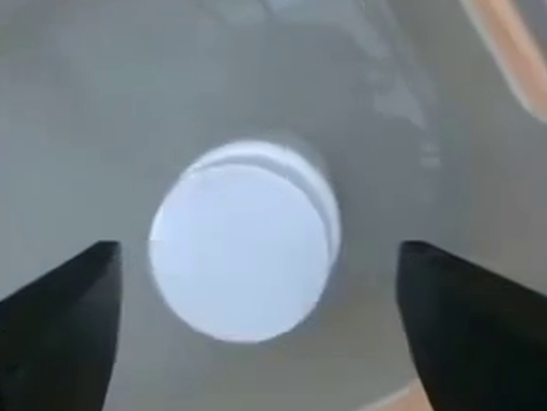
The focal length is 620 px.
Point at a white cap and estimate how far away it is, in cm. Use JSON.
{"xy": [242, 250], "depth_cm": 11.3}
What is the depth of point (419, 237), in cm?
18.2
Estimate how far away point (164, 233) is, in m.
0.116
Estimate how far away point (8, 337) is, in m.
0.069
